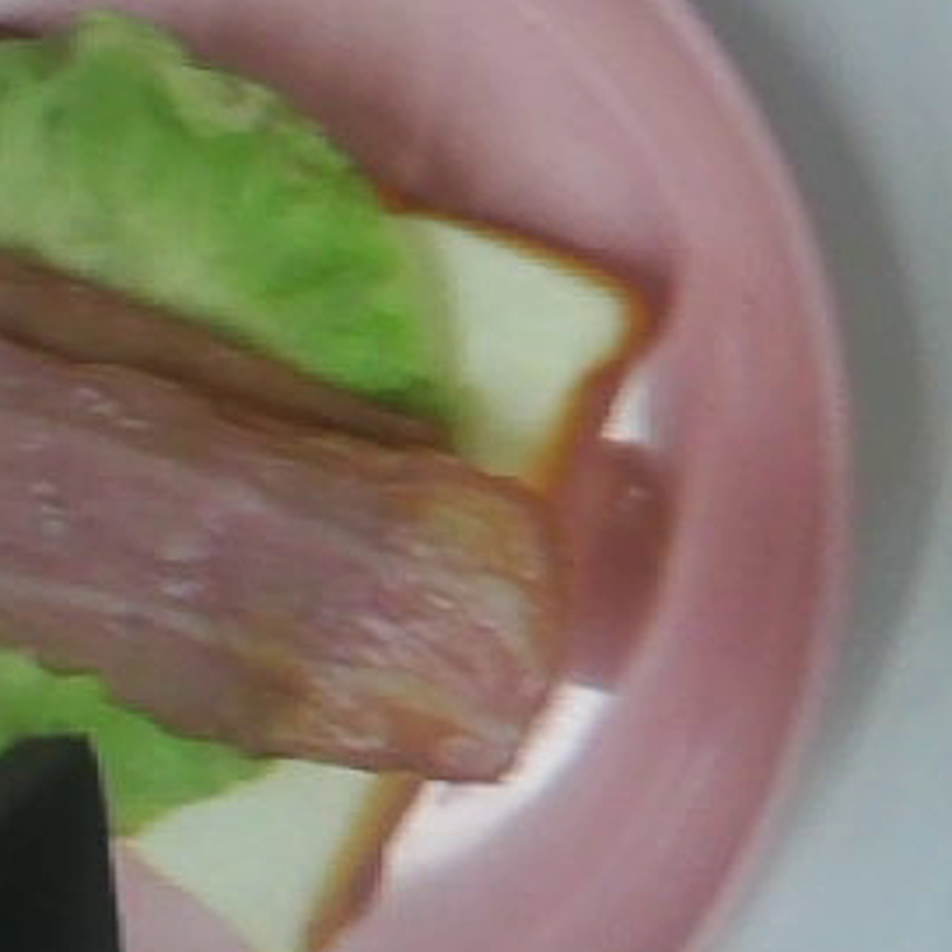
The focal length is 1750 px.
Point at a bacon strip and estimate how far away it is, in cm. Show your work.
Position in the image: (278, 586)
Opposite edges: (60, 667), (145, 375)
Size in pixels = √((145 - 60)² + (667 - 375)²) = 304 px
Physical size ≈ 4.1 cm
Distance = focal length · physical size / size in pixels = 1750 · 4.1 / 304 = 23.6 cm
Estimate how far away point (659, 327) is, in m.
0.249
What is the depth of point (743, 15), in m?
0.257
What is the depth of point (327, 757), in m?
0.229
